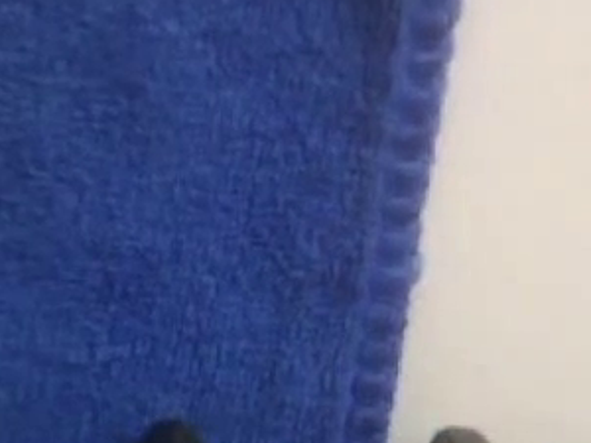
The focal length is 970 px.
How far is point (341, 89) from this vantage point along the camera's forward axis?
132 mm

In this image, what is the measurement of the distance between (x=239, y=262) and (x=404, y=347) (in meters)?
0.026

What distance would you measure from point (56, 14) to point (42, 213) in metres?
0.027

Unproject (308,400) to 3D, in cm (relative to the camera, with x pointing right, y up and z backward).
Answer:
(0.2, -2.5, -13.5)

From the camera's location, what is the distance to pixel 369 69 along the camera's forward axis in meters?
0.131

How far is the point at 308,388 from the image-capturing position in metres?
0.135

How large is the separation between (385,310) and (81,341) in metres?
0.042

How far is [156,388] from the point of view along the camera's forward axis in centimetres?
13.5

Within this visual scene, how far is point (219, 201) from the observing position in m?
0.133

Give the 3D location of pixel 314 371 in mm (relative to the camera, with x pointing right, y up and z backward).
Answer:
(3, -21, -135)

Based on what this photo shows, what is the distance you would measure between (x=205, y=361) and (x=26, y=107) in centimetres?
4.2

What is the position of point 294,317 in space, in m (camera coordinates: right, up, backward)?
(0.000, -0.013, -0.134)

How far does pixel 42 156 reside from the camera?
0.133 m

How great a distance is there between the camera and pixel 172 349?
0.135 meters

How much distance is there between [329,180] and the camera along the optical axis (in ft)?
0.436

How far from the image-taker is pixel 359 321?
13.4cm

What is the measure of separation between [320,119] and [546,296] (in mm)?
40
